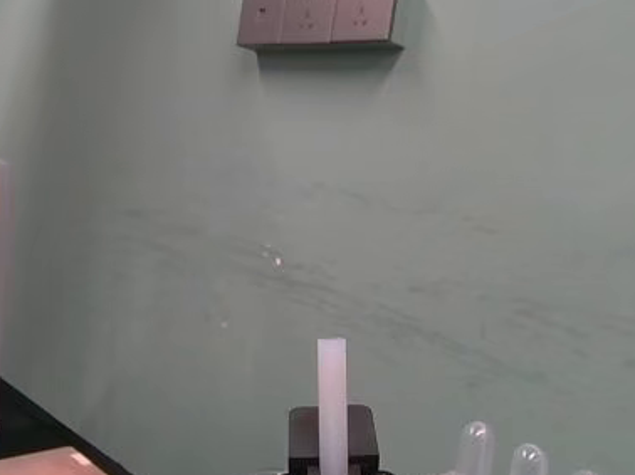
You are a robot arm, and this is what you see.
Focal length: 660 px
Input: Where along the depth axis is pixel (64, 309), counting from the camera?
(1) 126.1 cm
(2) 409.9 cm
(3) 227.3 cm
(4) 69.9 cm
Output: (1)
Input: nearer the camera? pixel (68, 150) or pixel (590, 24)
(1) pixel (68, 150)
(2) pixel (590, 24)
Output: (2)
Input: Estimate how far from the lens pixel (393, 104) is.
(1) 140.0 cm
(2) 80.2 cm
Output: (2)
